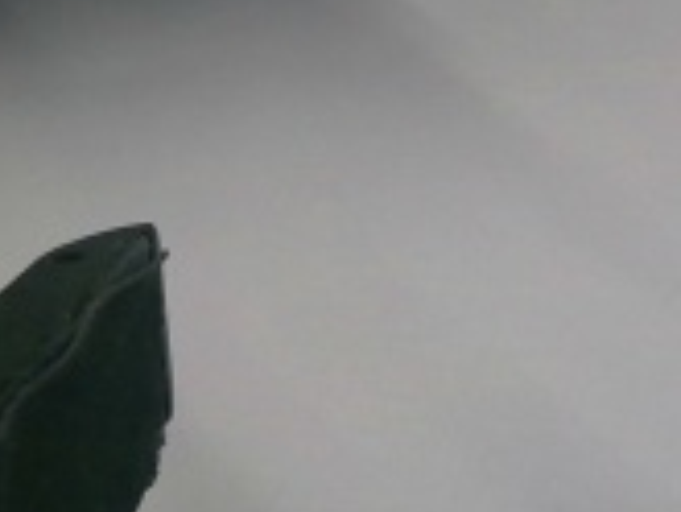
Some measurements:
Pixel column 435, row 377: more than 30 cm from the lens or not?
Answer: No.
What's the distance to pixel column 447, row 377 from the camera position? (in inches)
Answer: 7.3
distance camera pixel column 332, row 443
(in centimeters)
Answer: 17.0
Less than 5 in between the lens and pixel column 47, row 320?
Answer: Yes.
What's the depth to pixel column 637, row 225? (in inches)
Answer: 9.3
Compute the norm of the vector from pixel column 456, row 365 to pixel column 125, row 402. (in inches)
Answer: 4.4
